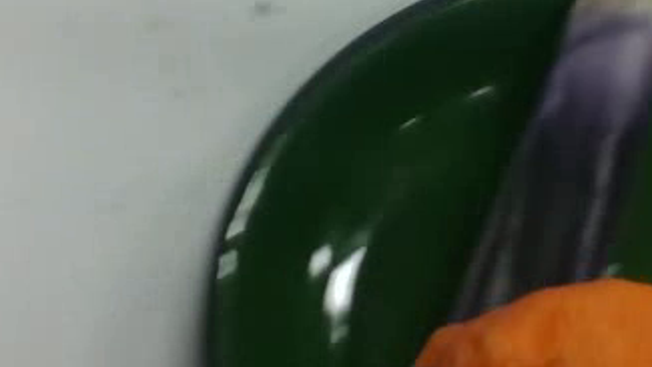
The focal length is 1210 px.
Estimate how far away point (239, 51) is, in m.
0.394
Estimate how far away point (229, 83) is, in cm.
38.9
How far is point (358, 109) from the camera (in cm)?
34.9
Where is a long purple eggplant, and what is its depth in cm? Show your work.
Pixel: (546, 235)
Edges: (533, 113), (636, 152)
Apparent size = sqrt((636 - 533)^2 + (152 - 113)^2) = 110 px
Actual size: about 3.0 cm
Depth = focal length * actual size / apparent size = 1210 * 3.0 / 110 = 33.0 cm
